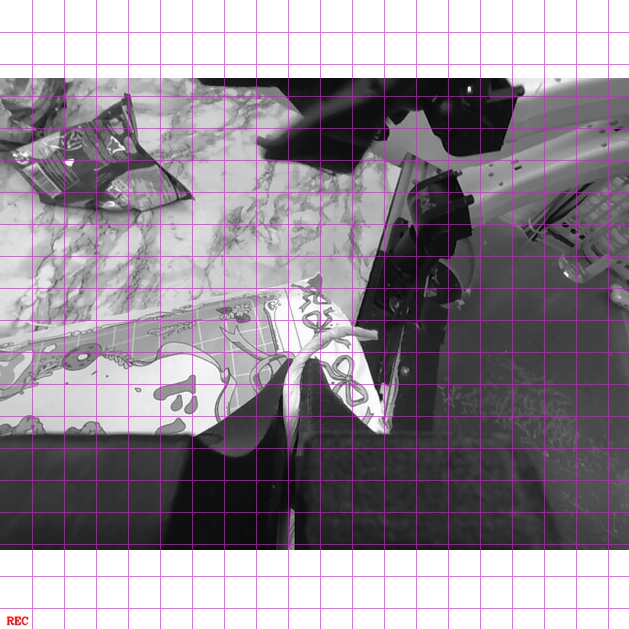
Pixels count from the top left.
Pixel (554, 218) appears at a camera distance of 745 mm.
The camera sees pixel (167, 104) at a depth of 603 mm.
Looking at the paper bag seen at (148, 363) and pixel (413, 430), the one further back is pixel (413, 430).
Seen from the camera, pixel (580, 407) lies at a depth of 567 mm.
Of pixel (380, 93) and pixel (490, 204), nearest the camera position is pixel (380, 93).
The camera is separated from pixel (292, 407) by 95 mm.
